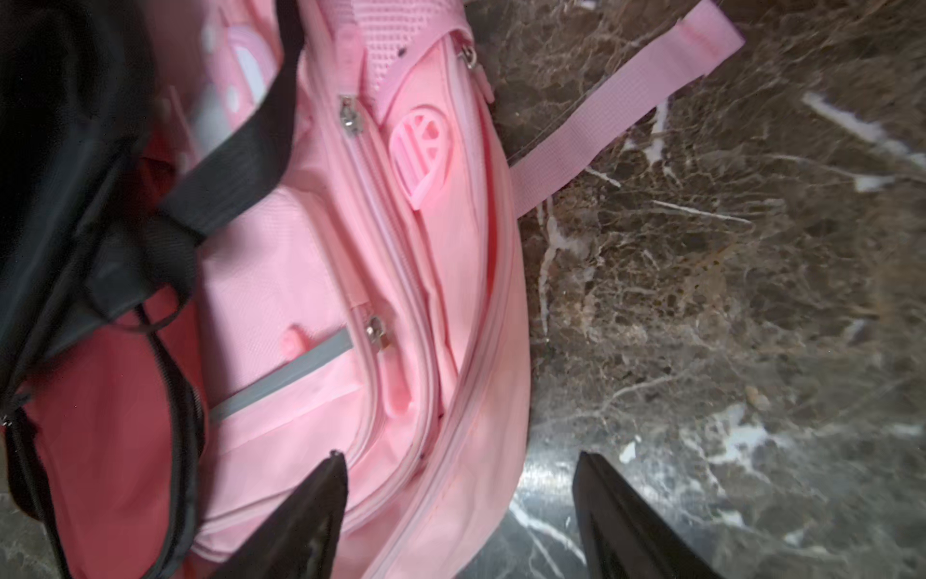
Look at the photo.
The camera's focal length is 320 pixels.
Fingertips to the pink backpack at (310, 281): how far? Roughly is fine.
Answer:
119 mm
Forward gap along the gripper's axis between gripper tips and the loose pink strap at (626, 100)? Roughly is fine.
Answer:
114 mm
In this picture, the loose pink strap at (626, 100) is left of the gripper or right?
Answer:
right
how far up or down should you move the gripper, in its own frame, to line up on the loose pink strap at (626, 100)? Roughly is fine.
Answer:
up: 93 mm
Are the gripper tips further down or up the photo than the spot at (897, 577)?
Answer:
up
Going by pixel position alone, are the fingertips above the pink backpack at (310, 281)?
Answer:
no
